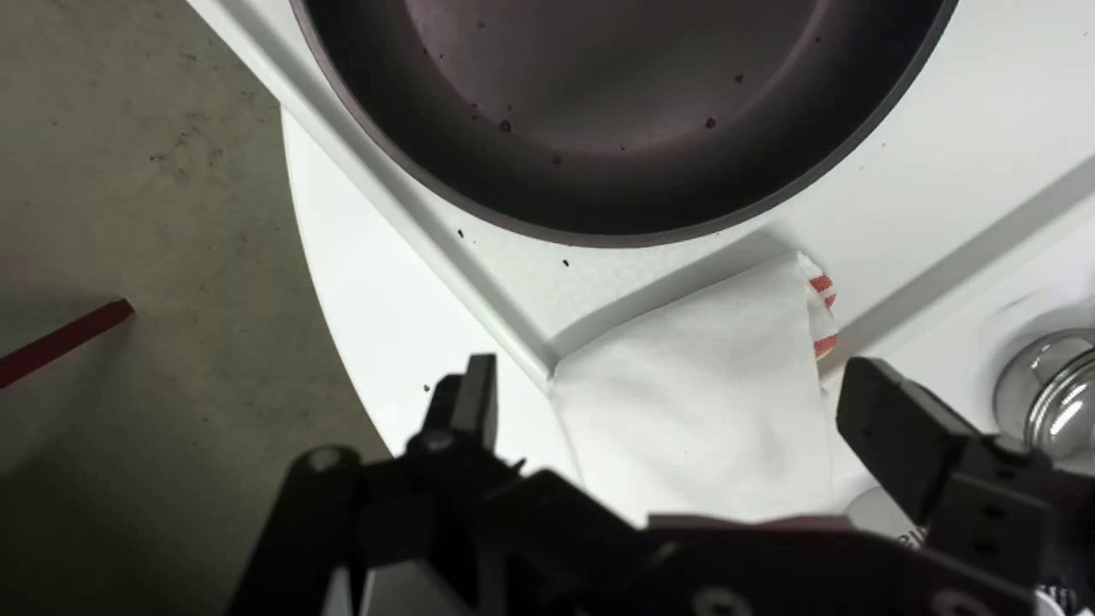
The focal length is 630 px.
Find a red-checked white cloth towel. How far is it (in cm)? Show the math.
Position in the image: (686, 396)
Opposite edges: (550, 394), (818, 385)
Size in the image = √((818 - 550)² + (394 - 385)²) = 268 px
Real size ≈ 16.7 cm
Depth = focal length · real size / size in the image = 630 · 16.7 / 268 = 39.3 cm
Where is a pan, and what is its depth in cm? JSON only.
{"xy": [613, 122], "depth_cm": 35.2}
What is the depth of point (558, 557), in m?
0.083
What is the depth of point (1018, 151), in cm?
35.5
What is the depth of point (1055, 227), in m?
0.354
